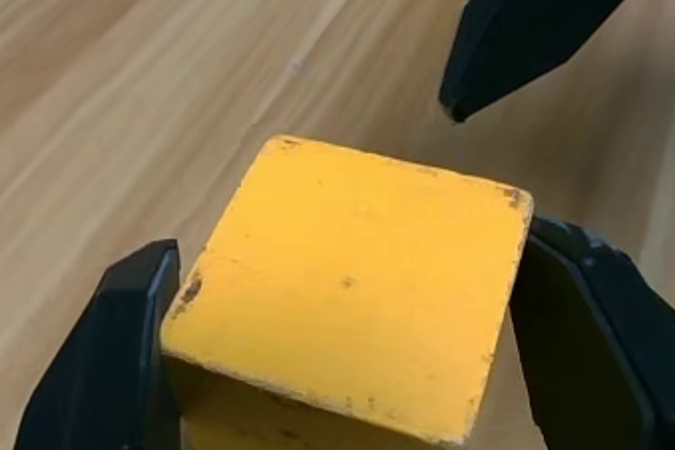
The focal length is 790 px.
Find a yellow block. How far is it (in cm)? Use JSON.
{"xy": [331, 327], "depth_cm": 10.2}
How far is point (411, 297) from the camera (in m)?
0.103
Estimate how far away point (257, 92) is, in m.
0.305
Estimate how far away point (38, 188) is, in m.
0.274
